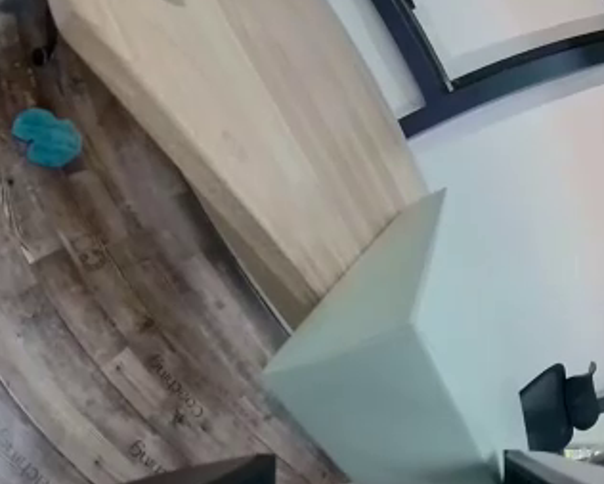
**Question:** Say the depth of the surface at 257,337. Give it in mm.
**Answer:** Approximately 1091 millimeters.

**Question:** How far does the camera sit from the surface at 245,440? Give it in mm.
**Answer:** Approximately 822 millimeters.

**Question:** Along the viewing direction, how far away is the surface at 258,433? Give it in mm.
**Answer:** Approximately 870 millimeters.

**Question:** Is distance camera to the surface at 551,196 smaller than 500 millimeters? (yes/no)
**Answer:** No.

